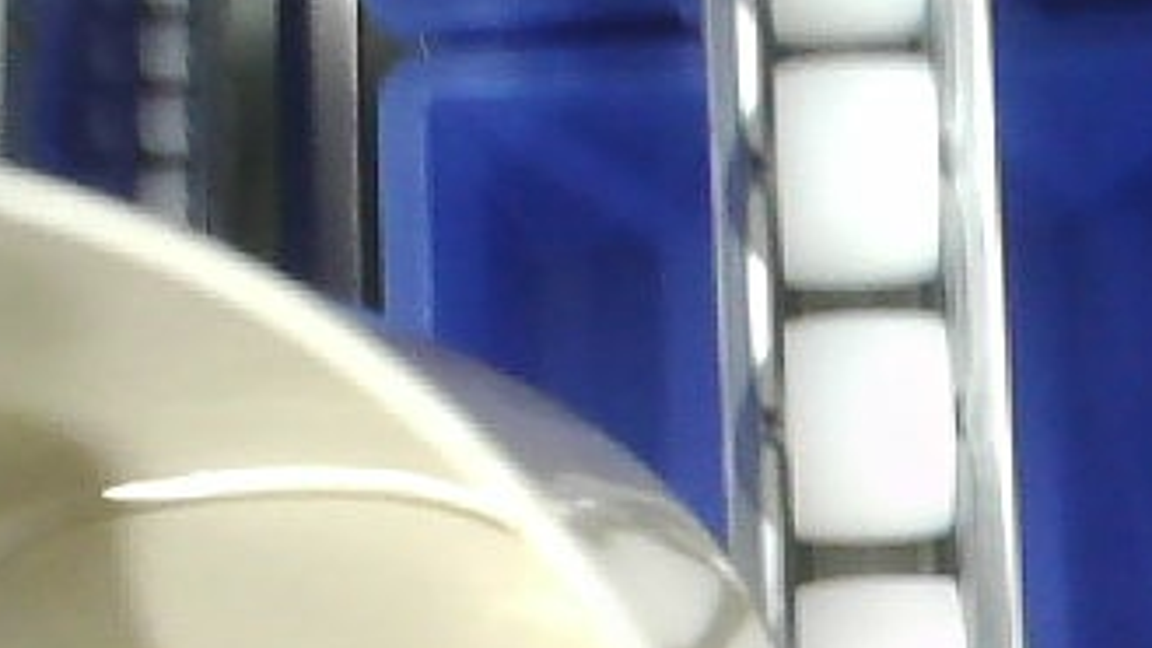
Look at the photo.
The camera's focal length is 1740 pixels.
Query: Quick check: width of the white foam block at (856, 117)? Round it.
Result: 2 cm
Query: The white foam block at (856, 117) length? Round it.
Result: 3 cm
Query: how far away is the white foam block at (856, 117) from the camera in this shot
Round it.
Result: 23 cm
